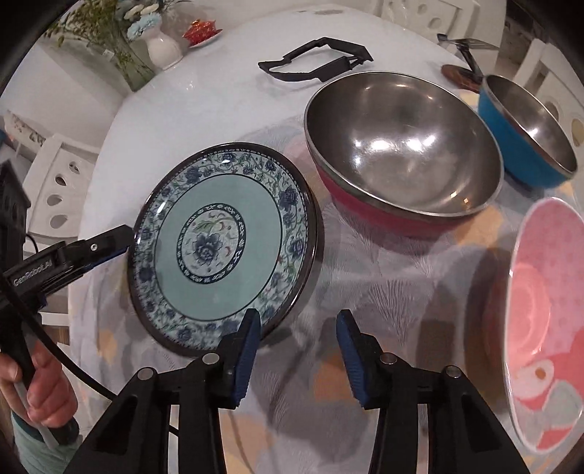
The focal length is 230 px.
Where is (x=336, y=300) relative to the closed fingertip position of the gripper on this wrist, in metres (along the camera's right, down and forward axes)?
(0.026, -0.010, 0.009)

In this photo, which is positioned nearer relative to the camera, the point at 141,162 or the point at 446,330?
the point at 446,330

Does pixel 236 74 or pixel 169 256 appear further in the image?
pixel 236 74

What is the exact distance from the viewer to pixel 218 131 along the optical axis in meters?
0.22

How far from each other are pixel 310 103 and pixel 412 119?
0.08m

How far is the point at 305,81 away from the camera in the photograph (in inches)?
8.66

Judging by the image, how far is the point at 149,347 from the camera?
16.1cm

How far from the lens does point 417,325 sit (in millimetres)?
122

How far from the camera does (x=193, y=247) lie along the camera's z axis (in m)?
0.17

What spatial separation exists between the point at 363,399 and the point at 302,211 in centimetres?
11.7

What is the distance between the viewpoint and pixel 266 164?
0.539 feet

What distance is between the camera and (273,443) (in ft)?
0.40

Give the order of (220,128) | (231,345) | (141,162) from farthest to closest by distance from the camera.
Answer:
(141,162), (220,128), (231,345)

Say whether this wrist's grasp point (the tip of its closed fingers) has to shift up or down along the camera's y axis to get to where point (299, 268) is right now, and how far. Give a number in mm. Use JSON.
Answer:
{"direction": "up", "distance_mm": 31}

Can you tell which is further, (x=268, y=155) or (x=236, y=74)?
(x=236, y=74)

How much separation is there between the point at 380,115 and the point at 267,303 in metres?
0.15

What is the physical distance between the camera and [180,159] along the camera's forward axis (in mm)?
225

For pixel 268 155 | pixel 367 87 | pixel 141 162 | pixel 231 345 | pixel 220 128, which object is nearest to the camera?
pixel 231 345

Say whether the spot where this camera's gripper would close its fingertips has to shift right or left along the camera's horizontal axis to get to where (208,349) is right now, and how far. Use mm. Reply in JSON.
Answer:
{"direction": "left", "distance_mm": 59}

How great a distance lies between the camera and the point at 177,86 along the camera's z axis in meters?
0.32

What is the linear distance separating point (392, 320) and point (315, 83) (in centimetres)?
27.2

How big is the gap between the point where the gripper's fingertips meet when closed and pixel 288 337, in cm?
1.8

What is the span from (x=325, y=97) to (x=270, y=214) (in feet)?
0.30

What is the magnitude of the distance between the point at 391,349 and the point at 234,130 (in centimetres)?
25.5

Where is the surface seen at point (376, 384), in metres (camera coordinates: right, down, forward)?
(0.027, 0.042, 0.062)

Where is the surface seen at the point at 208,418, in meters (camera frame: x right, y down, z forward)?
(-0.023, 0.044, 0.047)

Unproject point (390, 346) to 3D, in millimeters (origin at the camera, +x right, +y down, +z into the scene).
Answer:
(60, 55, 123)
